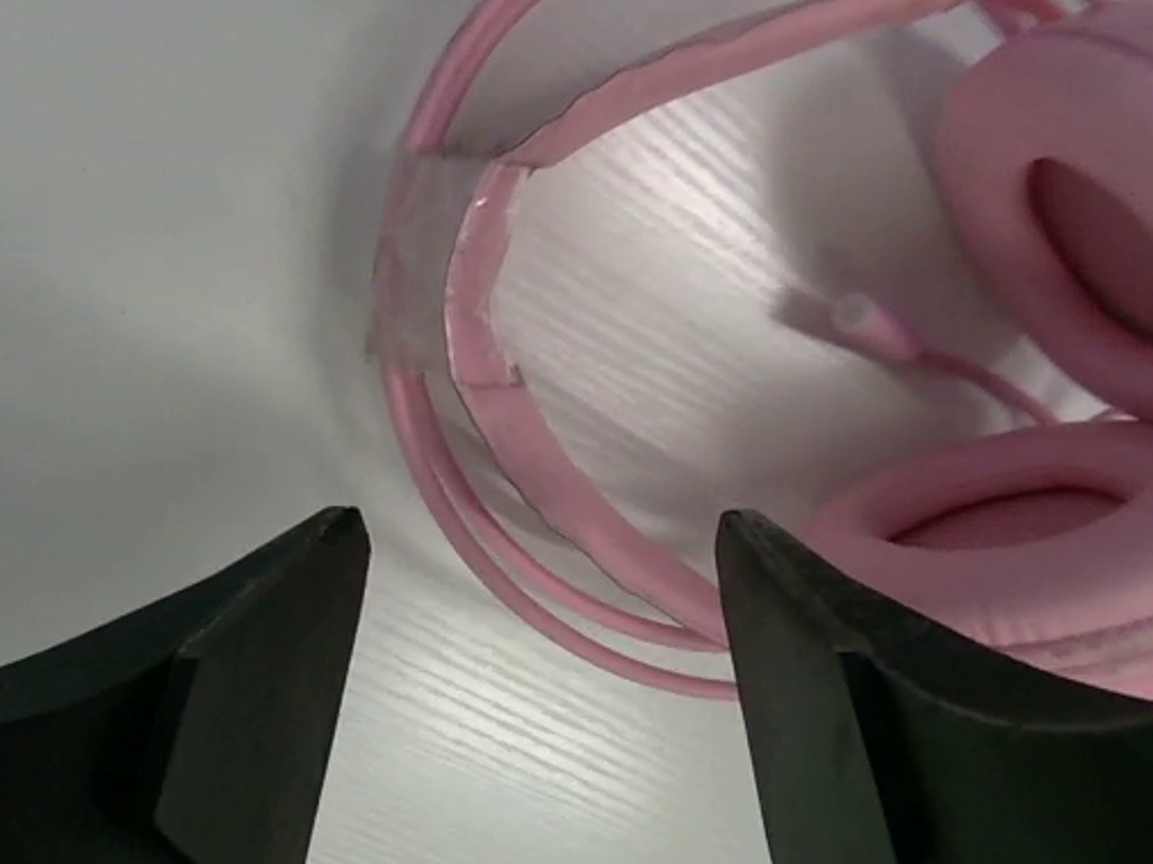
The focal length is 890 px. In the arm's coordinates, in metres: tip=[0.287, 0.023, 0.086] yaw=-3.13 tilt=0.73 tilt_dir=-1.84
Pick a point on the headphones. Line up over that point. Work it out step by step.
Headphones: at (1115, 151)
Spot straight below the gripper: (499, 470)
Gap right in the picture: about 0.114 m
Gap up in the picture: about 0.063 m
Picture right, in the arm's axes = (cos(yaw), sin(yaw)) = (cos(-3.13), sin(-3.13)) = (-1.000, -0.012)
Picture up, in the arm's axes = (-sin(yaw), cos(yaw)) = (0.012, -1.000)
Move = gap right * picture right + gap up * picture up = 0.114 * (-1.000, -0.012) + 0.063 * (0.012, -1.000) = (-0.113, -0.064) m
Goal = tip + move = (0.287, 0.023) + (-0.113, -0.064) = (0.174, -0.041) m
Length of the move = sqrt((-0.113)^2 + (-0.064)^2) = 0.130 m
Lined up before moving (within 0.02 m)? 0.130 >= 0.02, so no
